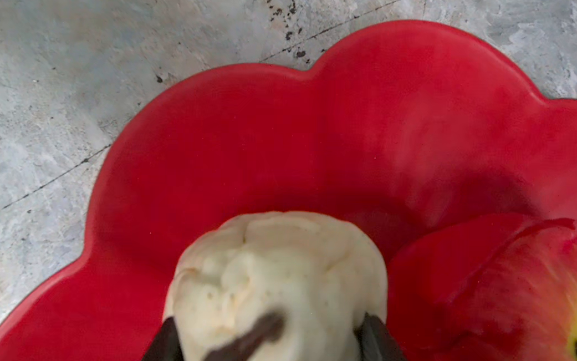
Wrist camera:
Q1. Does the camera see point [514, 76] from a shorter distance than the red-yellow apple seen at [558, 344]?
[A] Yes [B] No
A1. [B]

Q2. Does the camera see the beige pear seen at [271, 274] at a greater distance than point [471, 110]?
[A] Yes [B] No
A2. [B]

Q3. How far does the camera sit from point [284, 286]?
[A] 8.1 centimeters [B] 5.1 centimeters
A3. [A]

Q4. What distance separates point [265, 273] from the camera?
[A] 4.9 centimeters [B] 8.1 centimeters
A4. [B]

Q5. Give me the range from the camera to point [465, 248].
[A] 21.5 centimeters [B] 12.5 centimeters
A5. [B]

Q6. Does the gap between the lens and point [245, 59] exceed 14 centimeters?
[A] No [B] Yes
A6. [B]

